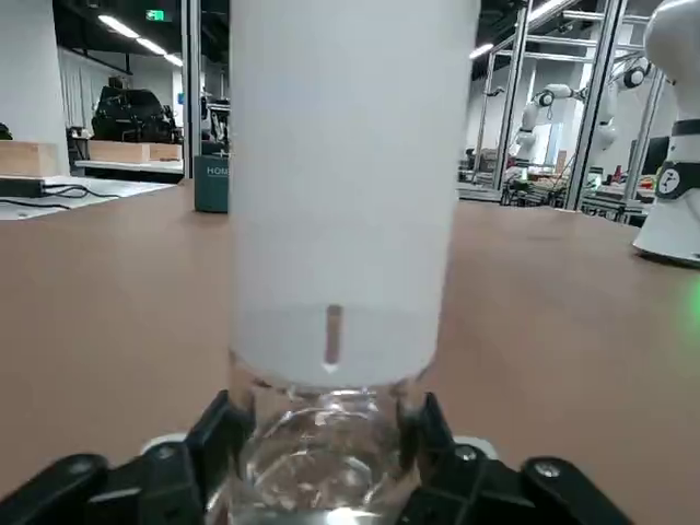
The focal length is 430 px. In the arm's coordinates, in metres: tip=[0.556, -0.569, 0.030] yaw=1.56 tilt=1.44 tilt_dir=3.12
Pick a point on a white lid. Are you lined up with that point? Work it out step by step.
White lid: at (350, 186)
Spot straight below the gripper: (324, 487)
Error right in the picture ~ 0.003 m
Error up in the picture ~ -0.035 m (as if seen from straight overhead; perspective puts the point's pixel above the landing spot)
Picture right, in the arm's axes = (cos(yaw), sin(yaw)) = (cos(1.56), sin(1.56)) = (0.011, 1.000)
Picture up, in the arm's axes = (-sin(yaw), cos(yaw)) = (-1.000, 0.011)
Move = error right * picture right + error up * picture up = 0.003 * (0.011, 1.000) + (-0.035) * (-1.000, 0.011) = (0.035, 0.003) m
New position = tip + move = (0.556, -0.569) + (0.035, 0.003) = (0.591, -0.566) m
Length of the move = sqrt(0.035**2 + 0.003**2) = 0.035 m
Lined up (within 0.02 m)? 0.035 >= 0.02, so no
